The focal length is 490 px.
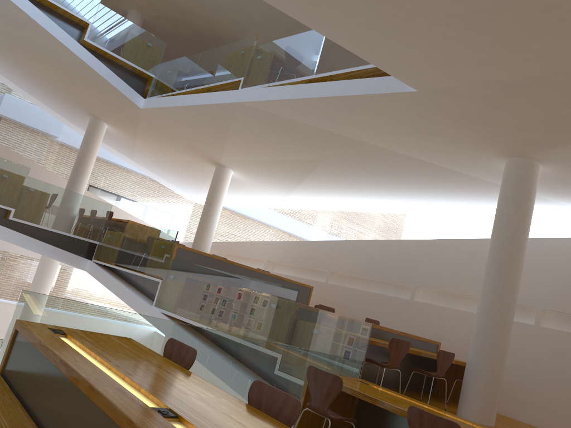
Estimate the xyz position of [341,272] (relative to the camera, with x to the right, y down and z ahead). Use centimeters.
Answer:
(118, 123, 1042)

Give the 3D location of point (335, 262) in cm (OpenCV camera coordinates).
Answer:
(108, 105, 1062)

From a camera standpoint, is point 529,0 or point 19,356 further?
point 529,0

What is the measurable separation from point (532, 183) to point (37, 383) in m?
5.82

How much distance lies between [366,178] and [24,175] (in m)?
6.12

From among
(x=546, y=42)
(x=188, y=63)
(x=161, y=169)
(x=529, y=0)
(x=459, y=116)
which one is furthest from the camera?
(x=161, y=169)

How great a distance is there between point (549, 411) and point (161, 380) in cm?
642

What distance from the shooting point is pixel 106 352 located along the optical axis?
107 inches

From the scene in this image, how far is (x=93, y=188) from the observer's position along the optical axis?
1413 centimetres

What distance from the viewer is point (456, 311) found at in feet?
27.2

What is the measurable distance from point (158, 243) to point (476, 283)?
528 cm

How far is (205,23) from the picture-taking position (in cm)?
1204

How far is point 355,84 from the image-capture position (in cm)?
607

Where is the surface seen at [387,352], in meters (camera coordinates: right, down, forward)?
(1.40, 1.90, 6.79)

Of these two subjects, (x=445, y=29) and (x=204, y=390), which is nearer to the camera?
(x=204, y=390)

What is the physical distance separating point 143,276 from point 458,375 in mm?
5158

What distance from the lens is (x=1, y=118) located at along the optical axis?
12573 mm

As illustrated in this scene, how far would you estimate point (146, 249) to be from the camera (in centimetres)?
831

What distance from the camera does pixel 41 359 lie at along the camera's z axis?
2.52 m

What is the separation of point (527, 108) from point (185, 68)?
637 cm

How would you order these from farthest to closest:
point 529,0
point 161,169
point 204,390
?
point 161,169, point 529,0, point 204,390

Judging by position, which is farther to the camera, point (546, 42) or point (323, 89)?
point (323, 89)

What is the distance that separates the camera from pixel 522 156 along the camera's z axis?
6.21 meters
